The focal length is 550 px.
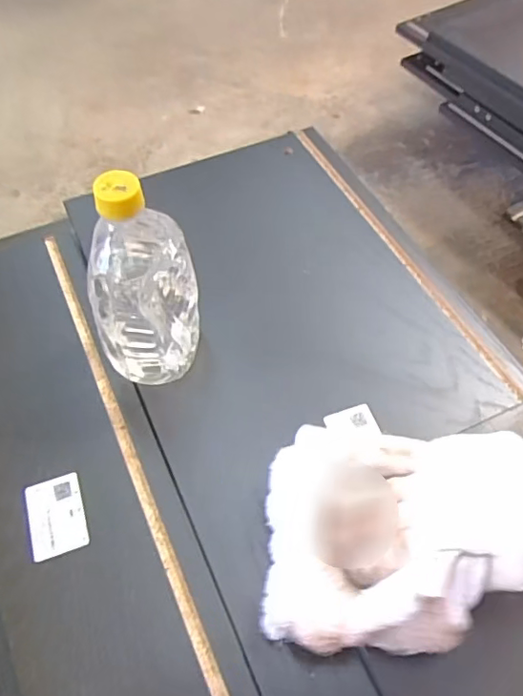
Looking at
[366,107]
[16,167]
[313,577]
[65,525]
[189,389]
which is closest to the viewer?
[313,577]

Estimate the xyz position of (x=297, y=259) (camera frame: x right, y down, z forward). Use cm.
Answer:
(3.7, -9.1, 56.9)

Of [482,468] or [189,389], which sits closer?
[482,468]

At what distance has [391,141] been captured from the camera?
1.273 meters

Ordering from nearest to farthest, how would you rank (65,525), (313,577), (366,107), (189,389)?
(313,577), (65,525), (189,389), (366,107)

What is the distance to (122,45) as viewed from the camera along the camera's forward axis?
1.466 metres

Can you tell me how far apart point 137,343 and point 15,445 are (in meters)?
0.143

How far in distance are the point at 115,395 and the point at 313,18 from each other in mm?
1462

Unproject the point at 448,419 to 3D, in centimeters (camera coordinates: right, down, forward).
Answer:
(15.7, 6.0, 46.2)

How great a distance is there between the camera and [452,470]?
379mm

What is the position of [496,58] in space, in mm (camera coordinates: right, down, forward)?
(433, -533, 1012)

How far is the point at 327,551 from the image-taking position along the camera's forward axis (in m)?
0.374

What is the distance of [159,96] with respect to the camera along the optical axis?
4.536 ft

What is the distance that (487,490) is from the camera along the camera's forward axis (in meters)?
0.358

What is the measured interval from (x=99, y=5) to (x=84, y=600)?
1731 mm

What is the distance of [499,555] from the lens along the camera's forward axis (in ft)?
1.061

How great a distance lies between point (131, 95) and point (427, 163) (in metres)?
0.753

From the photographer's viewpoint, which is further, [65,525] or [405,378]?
[405,378]

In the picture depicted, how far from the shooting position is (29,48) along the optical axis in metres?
1.433

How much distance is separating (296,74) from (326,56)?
128mm

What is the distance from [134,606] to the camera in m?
0.400

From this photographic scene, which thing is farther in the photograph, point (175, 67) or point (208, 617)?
point (175, 67)

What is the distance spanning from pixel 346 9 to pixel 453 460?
1.602 metres
